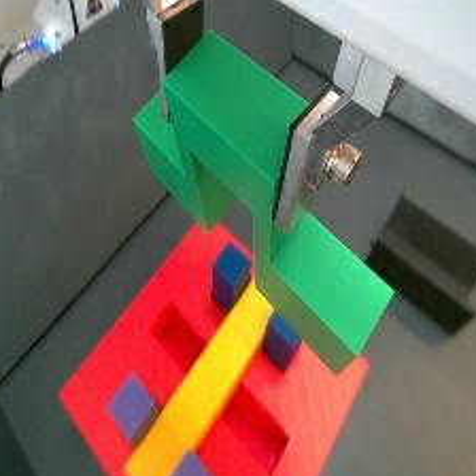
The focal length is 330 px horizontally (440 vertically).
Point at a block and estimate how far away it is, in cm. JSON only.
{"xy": [232, 268], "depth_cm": 33.5}
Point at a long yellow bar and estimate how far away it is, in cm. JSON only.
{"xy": [190, 415], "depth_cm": 30.1}
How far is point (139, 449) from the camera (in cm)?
28.9
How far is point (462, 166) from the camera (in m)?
0.524
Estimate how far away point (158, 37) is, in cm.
15.2
